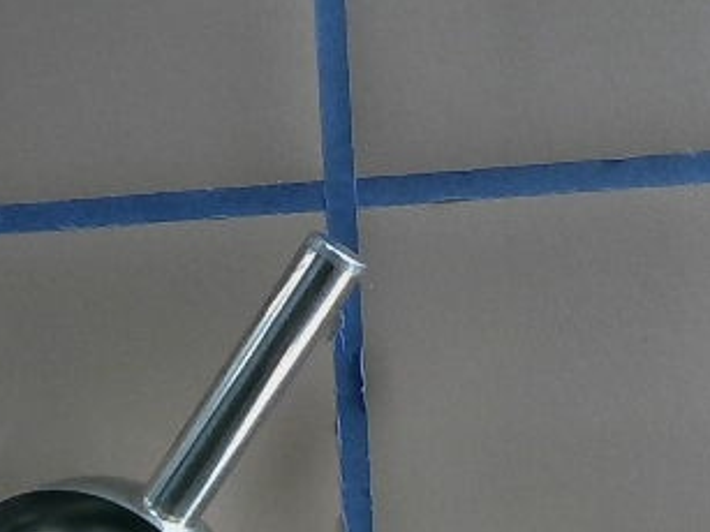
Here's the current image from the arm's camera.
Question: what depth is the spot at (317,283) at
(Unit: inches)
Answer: 11.8 inches.

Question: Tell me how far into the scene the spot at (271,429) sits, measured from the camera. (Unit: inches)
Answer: 14.0 inches.

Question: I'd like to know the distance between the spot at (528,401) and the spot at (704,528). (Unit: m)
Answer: 0.070 metres.

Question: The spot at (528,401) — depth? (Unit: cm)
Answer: 34.7 centimetres.

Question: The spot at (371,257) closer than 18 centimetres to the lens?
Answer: No.

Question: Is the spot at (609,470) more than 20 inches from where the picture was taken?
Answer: No.

